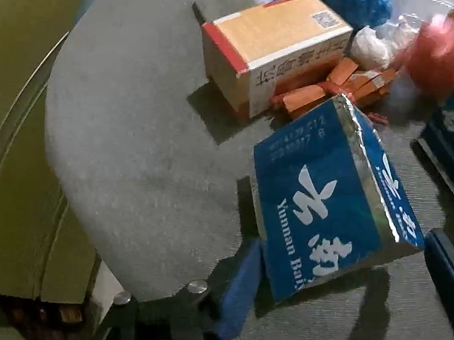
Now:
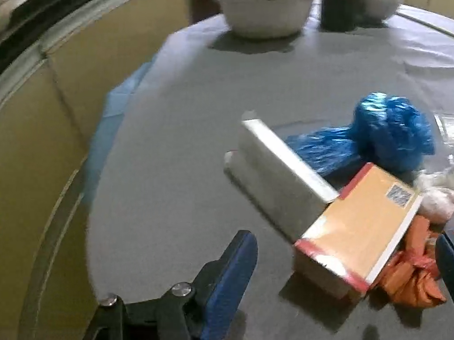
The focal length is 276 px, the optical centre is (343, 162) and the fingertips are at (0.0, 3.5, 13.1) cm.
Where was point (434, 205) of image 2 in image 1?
[368, 45]
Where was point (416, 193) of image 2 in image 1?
[344, 24]
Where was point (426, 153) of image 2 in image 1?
[379, 13]
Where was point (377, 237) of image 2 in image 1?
[280, 38]
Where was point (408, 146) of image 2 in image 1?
out of view
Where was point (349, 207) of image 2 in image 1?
[269, 13]
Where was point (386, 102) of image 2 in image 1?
out of view
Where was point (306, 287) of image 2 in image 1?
[214, 100]
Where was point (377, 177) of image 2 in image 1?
[310, 3]
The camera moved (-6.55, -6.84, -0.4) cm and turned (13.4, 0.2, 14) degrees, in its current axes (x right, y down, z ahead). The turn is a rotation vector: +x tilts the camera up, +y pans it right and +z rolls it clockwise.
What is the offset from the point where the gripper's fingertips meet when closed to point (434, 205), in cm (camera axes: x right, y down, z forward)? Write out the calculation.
Match in image 1: (368, 45)
Lens distortion: too large to triangulate
Depth by eye ≈ 19.8 cm
Right of the camera ≈ 6.8 cm
Down from the camera ≈ 3.2 cm
From the fingertips = (right, down, depth) - fingertips = (6.8, 3.2, 19.8) - (0.0, 3.5, 13.1) = (6.8, -0.3, 6.7) cm
Between the fingers? no
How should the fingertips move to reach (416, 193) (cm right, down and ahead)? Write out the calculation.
Match in image 1: (344, 24)
Lens distortion: large, but it mostly cancels out here
With the camera's turn undone = (344, 24) rotated by (-13.4, -0.2, -14) degrees = (320, 100)
Disparity in x = 320 - 416 = -96 px
Pixels from centre = 320 - 343 = -23 px
Depth = (focal length · move right - pixels from centre · move ahead) / disparity = (276 · (-6.55) - (-23) · (-0.4)) / (-96) = (-1807.8 - 9.2) / (-96) = -1817 / (-96) = 18.9 cm
Right of the camera ≈ 5.2 cm
Down from the camera ≈ 2.3 cm
From the fingertips = (right, down, depth) - fingertips = (5.2, 2.3, 18.9) - (0.0, 3.5, 13.1) = (5.2, -1.2, 5.8) cm
Between the fingers? no
